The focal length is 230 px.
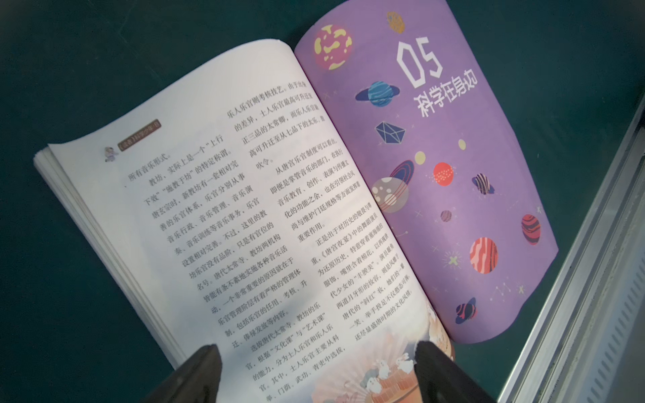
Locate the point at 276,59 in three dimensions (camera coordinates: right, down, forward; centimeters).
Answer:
(-2.9, -9.3, 15.1)

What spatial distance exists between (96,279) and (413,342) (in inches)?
8.24

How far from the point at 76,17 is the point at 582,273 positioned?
0.50m

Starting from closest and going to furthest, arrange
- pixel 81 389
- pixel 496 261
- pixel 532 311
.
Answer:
pixel 81 389 → pixel 496 261 → pixel 532 311

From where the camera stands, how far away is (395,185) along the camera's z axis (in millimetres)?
159

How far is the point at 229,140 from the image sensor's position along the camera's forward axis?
13.9 cm

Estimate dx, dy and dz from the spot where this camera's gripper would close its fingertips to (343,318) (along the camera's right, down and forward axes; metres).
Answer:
(0.016, 0.019, 0.056)

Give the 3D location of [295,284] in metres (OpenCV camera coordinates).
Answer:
(-0.016, 0.046, 0.145)

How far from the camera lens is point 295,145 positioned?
145 mm

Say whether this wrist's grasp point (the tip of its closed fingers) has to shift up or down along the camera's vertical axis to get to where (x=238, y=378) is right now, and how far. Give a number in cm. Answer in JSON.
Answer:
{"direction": "down", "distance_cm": 5.3}

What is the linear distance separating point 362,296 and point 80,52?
231mm

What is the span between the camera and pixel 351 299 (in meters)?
0.15

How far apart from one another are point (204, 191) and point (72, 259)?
0.09 metres

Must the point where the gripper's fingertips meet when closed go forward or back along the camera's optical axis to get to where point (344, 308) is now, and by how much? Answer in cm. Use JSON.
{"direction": "forward", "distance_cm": 5.6}

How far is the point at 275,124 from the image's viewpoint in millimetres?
144

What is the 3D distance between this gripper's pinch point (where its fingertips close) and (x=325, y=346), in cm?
6.5

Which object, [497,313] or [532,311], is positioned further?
[532,311]

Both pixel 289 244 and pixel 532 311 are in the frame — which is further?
pixel 532 311

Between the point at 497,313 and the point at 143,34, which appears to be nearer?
the point at 143,34

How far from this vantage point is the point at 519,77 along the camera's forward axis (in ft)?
0.81

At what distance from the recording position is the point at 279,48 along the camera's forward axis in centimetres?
15.4

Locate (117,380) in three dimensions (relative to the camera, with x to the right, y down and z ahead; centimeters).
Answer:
(-12.3, 9.7, 13.6)

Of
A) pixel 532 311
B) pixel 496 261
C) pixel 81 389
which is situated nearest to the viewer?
pixel 81 389

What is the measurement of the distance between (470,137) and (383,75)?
8.3 cm

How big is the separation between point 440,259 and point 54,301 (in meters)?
0.25

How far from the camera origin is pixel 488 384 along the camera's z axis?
0.693 ft

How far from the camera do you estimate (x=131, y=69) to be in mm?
145
